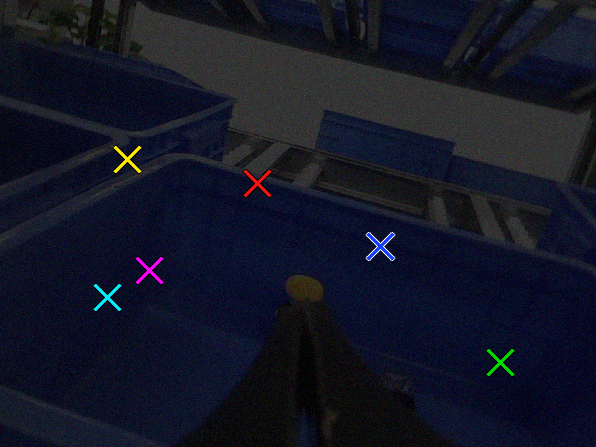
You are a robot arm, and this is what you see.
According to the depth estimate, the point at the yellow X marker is 48.6 cm from the camera.
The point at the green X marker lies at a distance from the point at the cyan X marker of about 38.0 cm.
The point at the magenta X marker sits 46.0 cm from the camera.
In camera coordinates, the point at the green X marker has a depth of 46.4 cm.
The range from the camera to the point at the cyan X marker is 39.2 cm.
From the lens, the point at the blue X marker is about 44.4 cm away.
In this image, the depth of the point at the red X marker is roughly 45.1 cm.
